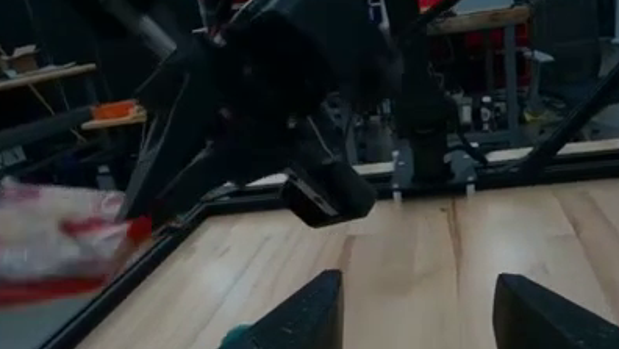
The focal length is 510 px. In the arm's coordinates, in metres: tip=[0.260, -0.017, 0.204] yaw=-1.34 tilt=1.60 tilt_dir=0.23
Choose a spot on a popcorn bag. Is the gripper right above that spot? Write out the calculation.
Popcorn bag: at (30, 246)
Where the gripper would land: below the picture
Offset right in the picture ≈ -0.134 m
Offset up in the picture ≈ 0.065 m
Picture right, in the arm's axes = (cos(yaw), sin(yaw)) = (cos(-1.34), sin(-1.34)) = (0.229, -0.973)
Picture up, in the arm's axes = (-sin(yaw), cos(yaw)) = (0.973, 0.229)
Move = offset right · picture right + offset up · picture up = -0.134 · (0.229, -0.973) + 0.065 · (0.973, 0.229) = (0.033, 0.145) m
New position = tip + move = (0.260, -0.017) + (0.033, 0.145) = (0.293, 0.128) m
Length of the move = √(0.033² + 0.145²) = 0.149 m
Lined up (within 0.02 m)? 0.149 ≥ 0.02, so no
